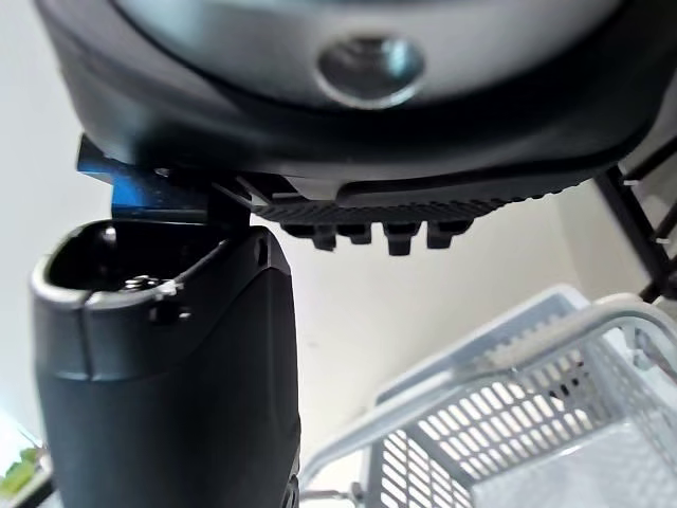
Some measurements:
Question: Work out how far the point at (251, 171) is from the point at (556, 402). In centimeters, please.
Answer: 44.3 cm

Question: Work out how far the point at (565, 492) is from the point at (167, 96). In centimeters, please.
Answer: 48.2 cm

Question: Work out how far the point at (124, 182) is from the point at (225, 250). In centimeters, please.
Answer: 2.3 cm

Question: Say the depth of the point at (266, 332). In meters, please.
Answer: 0.071 m

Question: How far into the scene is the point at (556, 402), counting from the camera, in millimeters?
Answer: 368 mm

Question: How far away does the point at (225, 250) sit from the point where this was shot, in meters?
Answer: 0.063 m

